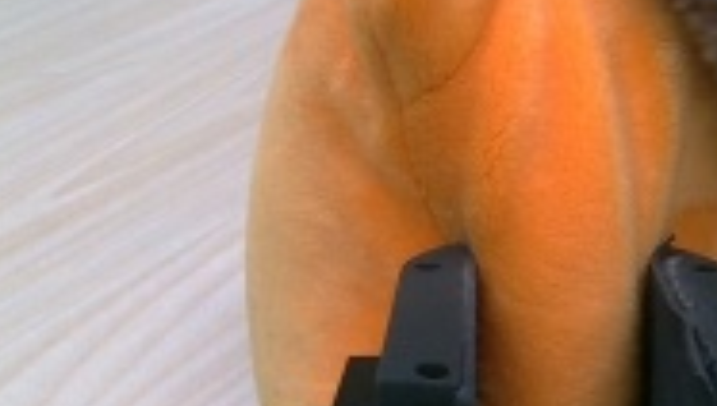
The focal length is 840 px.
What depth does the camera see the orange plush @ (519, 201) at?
About 9.4 cm.

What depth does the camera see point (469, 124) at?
About 11.0 cm.

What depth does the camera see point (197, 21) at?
About 36.1 cm.

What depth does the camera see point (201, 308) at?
About 23.5 cm.

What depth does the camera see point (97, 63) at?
About 34.6 cm.

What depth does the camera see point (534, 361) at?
About 9.4 cm.

